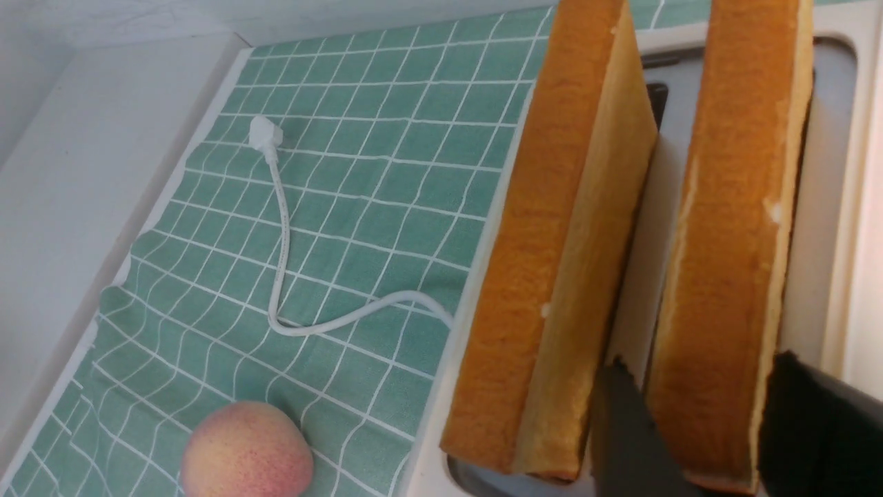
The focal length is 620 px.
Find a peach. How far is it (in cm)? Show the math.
Position in the image: (246, 453)
Endpoints: (185, 449), (309, 449)
Size in pixels = 309 - 185 = 124 px
True size ~ 7.8 cm
Distance from the camera = focal length * true size / size in pixels = 620 * 7.8 / 124 = 39.0 cm
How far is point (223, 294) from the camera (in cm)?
59.9
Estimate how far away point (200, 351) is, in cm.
57.1
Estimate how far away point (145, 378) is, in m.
0.598
